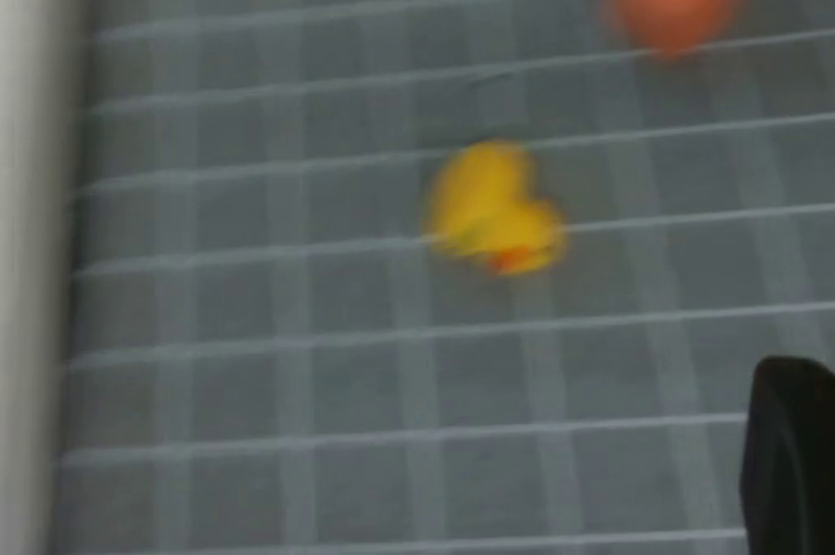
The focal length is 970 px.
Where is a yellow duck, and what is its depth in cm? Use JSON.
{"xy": [488, 216], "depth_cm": 37.1}
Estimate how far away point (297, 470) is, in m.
0.377
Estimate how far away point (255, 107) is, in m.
0.448
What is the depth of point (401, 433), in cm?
37.7
